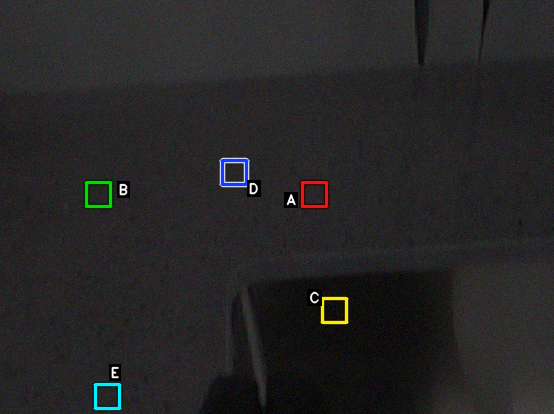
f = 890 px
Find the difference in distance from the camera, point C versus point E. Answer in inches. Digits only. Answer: 2.9
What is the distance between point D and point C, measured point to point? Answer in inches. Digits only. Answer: 4.0
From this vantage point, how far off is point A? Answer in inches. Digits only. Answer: 18.8
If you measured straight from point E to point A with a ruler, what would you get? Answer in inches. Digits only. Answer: 6.4
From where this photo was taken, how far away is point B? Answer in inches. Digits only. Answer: 19.2
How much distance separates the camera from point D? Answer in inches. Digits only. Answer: 19.6
